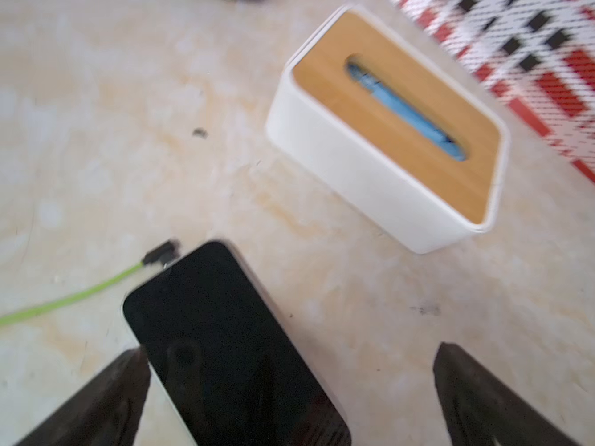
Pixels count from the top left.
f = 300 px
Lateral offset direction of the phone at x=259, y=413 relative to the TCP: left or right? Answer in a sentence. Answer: Horizontally, the phone at x=259, y=413 is offset from the gripper to the left.
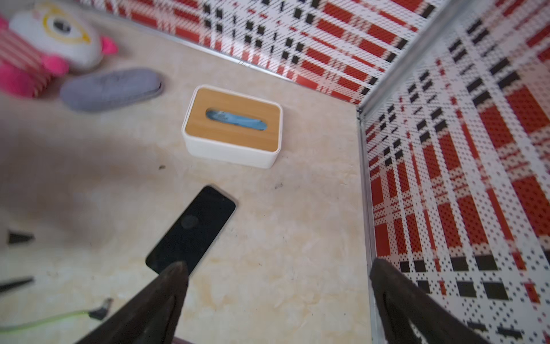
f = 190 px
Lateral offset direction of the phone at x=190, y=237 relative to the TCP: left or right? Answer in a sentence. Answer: Horizontally, the phone at x=190, y=237 is offset from the gripper to the left.
